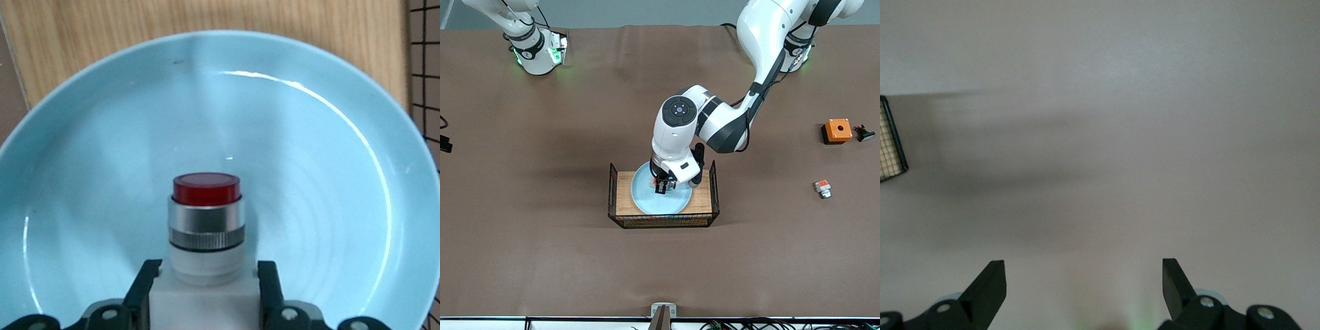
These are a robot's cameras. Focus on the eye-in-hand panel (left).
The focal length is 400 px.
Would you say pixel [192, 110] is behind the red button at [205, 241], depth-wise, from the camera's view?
Yep
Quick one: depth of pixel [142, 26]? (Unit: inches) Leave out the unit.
5.7
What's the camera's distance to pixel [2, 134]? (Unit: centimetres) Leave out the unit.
30.3
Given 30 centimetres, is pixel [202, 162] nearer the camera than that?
Yep
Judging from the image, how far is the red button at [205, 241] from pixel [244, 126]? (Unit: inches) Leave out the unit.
2.0
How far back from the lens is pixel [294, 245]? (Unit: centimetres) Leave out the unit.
17.6
